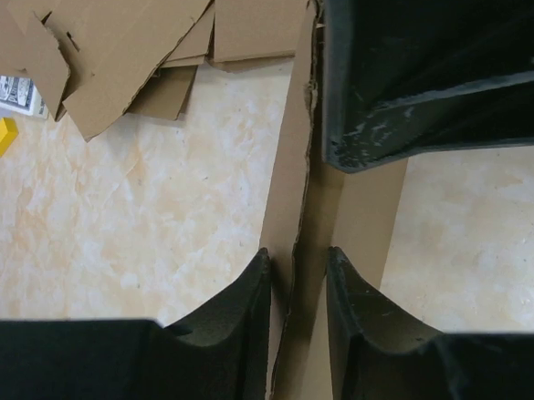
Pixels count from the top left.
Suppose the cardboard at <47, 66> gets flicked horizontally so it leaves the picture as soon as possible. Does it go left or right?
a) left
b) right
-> a
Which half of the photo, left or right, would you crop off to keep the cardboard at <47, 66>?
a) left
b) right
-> b
